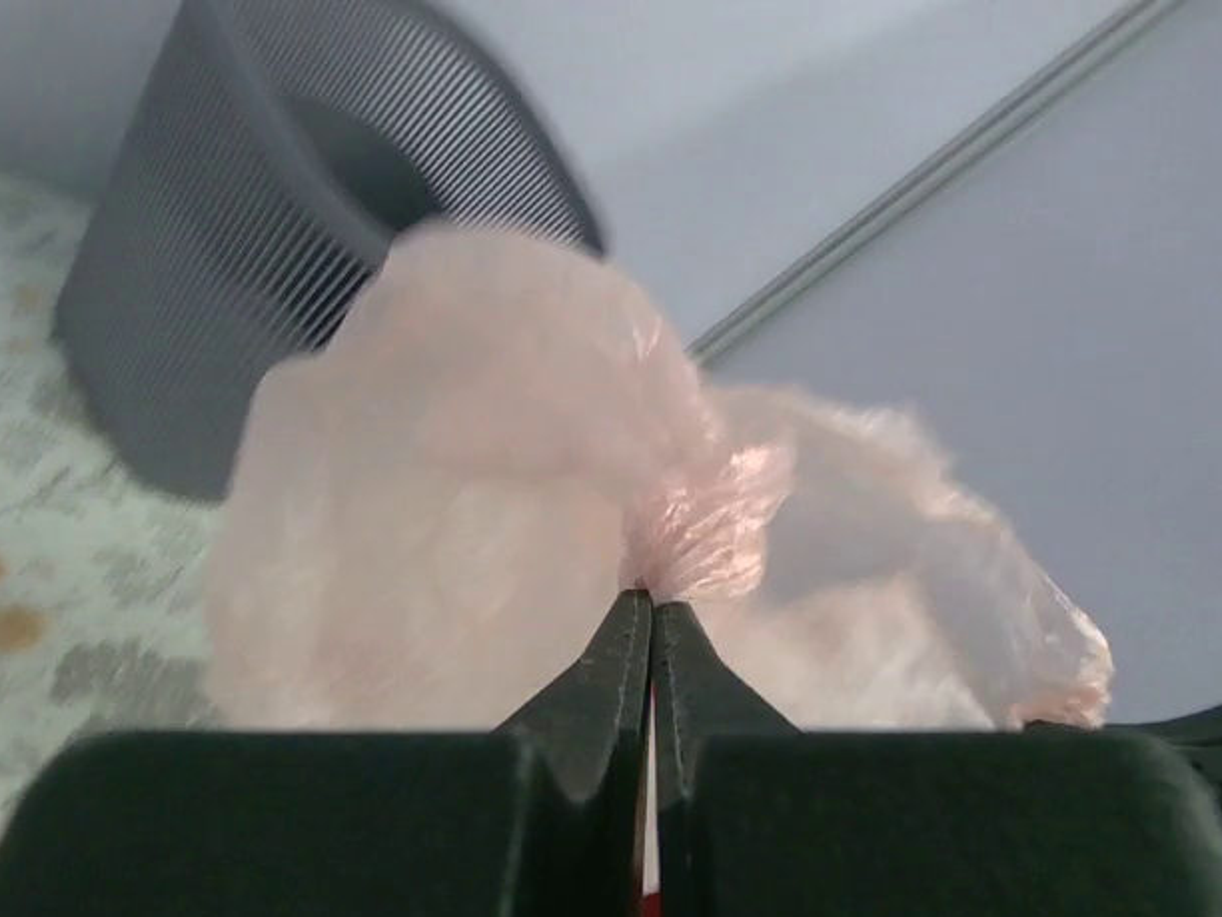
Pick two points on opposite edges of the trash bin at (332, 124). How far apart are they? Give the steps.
Physical size ~ 35.5 cm
Edge pixels: (56, 341), (494, 62)
Size in the image = sqrt((494 - 56)**2 + (341 - 62)**2) = 519 px
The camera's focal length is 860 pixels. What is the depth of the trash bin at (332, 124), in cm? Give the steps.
Distance from the camera = focal length * physical size / size in the image = 860 * 35.5 / 519 = 58.8 cm
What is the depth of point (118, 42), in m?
0.581
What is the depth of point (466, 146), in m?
0.636
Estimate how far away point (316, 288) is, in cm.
43.7
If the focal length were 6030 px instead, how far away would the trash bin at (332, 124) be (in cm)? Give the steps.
Distance from the camera = focal length * physical size / size in the image = 6030 * 35.5 / 519 = 412.5 cm
